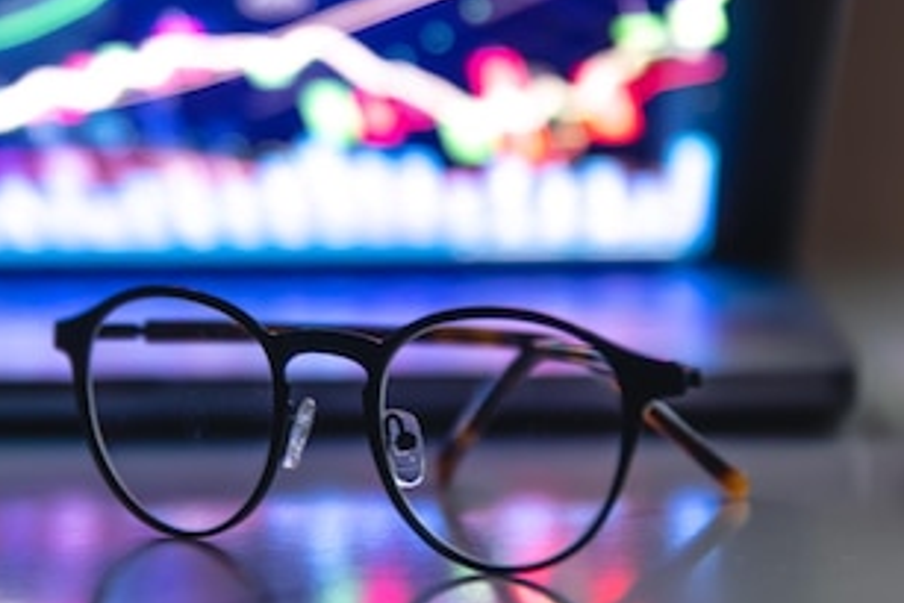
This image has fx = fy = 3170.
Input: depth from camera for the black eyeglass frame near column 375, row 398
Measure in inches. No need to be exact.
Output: 27 in
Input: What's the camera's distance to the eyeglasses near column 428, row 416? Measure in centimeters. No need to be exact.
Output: 77 cm
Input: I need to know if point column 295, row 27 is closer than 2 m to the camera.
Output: yes
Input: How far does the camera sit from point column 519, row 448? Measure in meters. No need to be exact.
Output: 0.78 m
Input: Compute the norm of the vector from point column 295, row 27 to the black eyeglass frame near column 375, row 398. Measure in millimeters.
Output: 224 mm
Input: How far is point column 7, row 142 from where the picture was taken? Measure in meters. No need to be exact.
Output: 0.91 m
